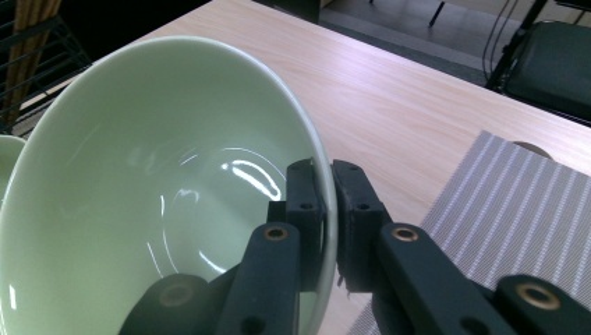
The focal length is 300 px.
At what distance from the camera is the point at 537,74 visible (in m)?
0.720

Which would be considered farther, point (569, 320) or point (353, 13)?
point (353, 13)

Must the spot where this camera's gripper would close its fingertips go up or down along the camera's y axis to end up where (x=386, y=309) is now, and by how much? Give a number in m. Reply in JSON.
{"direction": "down", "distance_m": 0.025}

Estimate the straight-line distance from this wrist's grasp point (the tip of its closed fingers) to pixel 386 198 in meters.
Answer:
0.193

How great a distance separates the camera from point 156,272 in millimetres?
143

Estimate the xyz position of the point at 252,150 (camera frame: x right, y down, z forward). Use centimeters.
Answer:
(-2.1, -0.8, 15.0)

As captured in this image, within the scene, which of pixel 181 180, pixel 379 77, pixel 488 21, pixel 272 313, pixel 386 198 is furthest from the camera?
pixel 488 21

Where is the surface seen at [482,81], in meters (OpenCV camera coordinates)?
(0.839, -0.377, 1.340)

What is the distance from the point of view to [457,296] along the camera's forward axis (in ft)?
0.166

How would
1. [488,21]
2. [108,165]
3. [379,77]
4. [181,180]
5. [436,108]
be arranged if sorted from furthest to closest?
[488,21] → [379,77] → [436,108] → [181,180] → [108,165]

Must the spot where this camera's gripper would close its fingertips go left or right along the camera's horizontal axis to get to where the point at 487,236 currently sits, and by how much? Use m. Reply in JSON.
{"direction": "right", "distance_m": 0.157}

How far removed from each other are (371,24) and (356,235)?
72.96 inches

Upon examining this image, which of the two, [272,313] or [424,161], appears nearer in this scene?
[272,313]

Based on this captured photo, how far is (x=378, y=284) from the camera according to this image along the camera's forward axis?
2.82 inches

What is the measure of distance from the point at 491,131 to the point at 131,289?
1.179 feet

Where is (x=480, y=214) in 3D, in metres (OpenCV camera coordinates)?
(0.167, 0.043, 0.272)

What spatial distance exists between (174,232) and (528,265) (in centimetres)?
26.9

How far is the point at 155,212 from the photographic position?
0.150 meters

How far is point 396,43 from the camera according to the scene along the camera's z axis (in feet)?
5.111

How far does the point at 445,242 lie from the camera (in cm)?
25.8

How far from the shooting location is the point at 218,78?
0.389ft

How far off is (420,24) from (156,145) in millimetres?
1854

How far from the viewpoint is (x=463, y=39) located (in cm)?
154.1

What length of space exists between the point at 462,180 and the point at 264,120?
244 millimetres

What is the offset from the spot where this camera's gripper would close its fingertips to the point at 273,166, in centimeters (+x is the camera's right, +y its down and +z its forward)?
(-1.9, -0.6, 3.7)

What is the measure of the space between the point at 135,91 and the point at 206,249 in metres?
0.081
